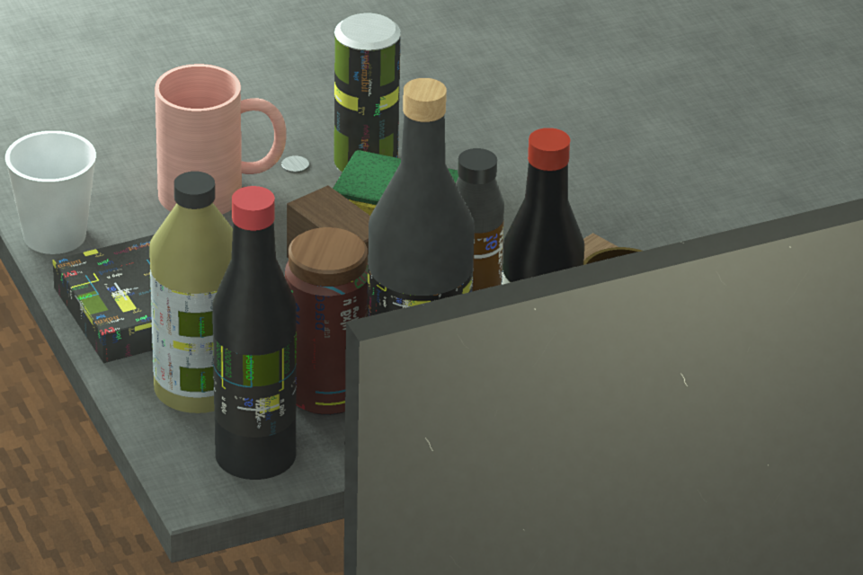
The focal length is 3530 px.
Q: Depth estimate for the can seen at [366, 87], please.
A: Roughly 285cm from the viewpoint.
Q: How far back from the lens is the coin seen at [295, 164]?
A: Roughly 292cm.
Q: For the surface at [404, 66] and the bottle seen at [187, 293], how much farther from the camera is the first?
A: 46cm.
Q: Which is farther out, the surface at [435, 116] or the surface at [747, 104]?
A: Probably the surface at [747, 104].
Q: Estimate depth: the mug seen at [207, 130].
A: About 281cm from the camera.
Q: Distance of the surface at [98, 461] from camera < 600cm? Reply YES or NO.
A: YES.
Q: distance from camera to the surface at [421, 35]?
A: That's 309cm.
